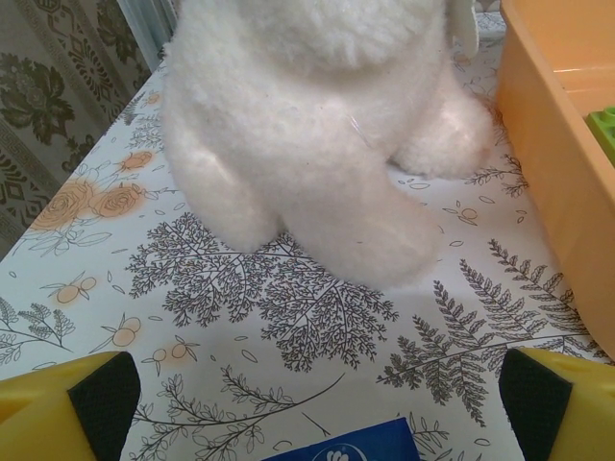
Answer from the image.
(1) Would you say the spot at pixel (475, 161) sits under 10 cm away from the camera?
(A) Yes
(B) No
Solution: B
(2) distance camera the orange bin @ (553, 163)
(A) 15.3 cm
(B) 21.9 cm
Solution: A
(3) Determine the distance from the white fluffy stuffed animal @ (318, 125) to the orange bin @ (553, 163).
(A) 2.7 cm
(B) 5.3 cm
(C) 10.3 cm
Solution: C
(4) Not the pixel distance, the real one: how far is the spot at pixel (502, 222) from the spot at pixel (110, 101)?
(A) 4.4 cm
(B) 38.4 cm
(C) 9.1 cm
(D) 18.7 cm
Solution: B
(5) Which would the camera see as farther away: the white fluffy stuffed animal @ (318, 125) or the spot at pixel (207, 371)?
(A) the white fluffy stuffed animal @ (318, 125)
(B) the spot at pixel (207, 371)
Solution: B
